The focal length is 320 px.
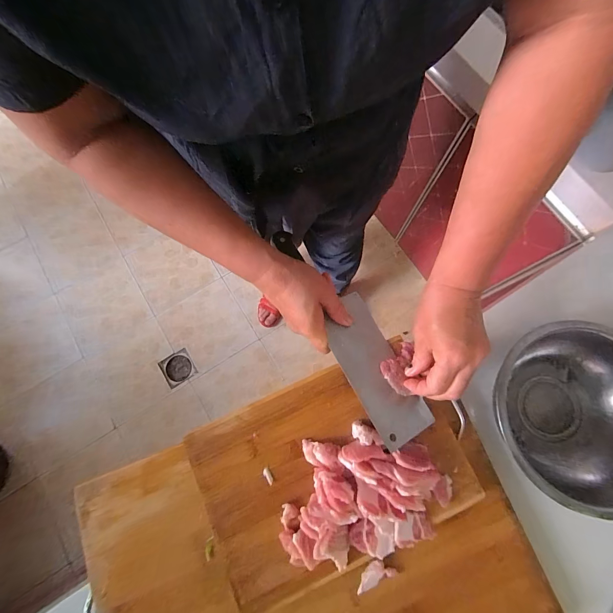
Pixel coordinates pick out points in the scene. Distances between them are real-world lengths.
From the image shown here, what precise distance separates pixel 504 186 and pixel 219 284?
107.8 cm

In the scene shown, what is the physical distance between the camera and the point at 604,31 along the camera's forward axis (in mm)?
199

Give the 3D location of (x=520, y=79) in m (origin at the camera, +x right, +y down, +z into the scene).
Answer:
(0.159, -0.170, 0.237)

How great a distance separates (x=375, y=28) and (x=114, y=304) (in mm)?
1277

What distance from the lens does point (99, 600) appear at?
32.6 centimetres

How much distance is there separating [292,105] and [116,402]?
113.1cm

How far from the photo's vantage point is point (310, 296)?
35.0cm

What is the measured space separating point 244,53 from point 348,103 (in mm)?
85

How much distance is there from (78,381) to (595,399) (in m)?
1.293

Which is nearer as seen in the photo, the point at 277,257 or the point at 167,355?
the point at 277,257

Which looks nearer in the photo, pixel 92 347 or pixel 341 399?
pixel 341 399

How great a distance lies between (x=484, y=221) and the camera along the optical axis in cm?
28.4

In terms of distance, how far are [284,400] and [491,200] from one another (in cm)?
29.5

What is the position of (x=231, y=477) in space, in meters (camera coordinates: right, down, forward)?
(-0.083, 0.188, 0.349)

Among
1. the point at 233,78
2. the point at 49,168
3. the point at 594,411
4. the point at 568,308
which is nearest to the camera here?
the point at 233,78

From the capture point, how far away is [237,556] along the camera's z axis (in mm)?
325

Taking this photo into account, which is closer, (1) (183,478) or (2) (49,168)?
(1) (183,478)

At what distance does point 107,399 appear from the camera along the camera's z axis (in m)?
1.047

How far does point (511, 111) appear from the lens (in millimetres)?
248

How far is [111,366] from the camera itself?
1.114m

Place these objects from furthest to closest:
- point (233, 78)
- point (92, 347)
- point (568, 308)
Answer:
point (92, 347) → point (568, 308) → point (233, 78)

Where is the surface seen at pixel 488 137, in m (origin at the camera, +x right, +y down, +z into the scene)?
(0.153, -0.141, 0.266)

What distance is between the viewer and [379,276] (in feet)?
4.143
